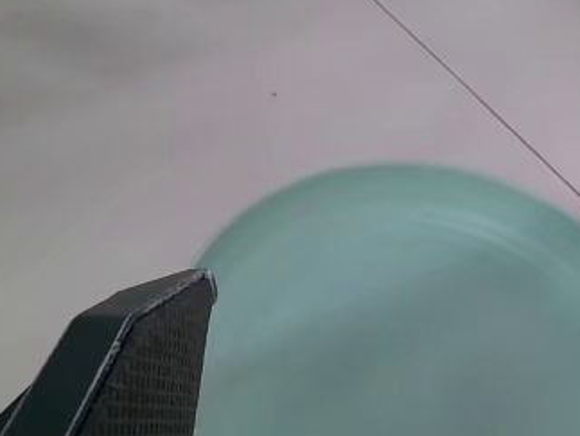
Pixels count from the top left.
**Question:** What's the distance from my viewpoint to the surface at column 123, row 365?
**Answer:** 7.1 centimeters

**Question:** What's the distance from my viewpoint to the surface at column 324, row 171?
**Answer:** 33.8 centimeters

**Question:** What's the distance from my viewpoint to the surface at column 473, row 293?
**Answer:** 29.5 centimeters

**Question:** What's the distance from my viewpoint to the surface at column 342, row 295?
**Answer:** 28.7 centimeters

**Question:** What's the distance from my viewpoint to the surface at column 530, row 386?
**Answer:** 26.7 centimeters

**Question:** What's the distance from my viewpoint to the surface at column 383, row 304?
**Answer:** 28.7 centimeters

